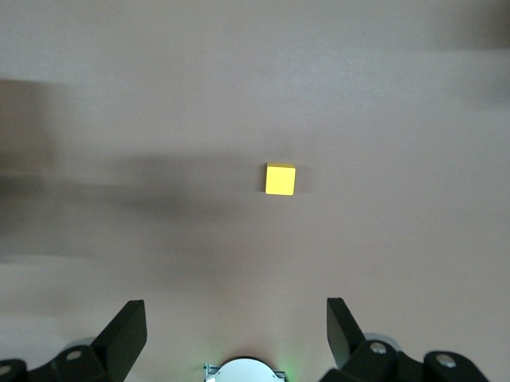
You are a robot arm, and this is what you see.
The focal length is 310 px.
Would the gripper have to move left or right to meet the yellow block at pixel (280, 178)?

right

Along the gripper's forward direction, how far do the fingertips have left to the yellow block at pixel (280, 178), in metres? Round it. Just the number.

0.38

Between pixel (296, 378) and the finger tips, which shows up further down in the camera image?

pixel (296, 378)

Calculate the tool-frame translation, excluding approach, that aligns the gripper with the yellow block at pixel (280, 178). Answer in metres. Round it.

0.06 right, then 0.04 up

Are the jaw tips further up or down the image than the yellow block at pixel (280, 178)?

down

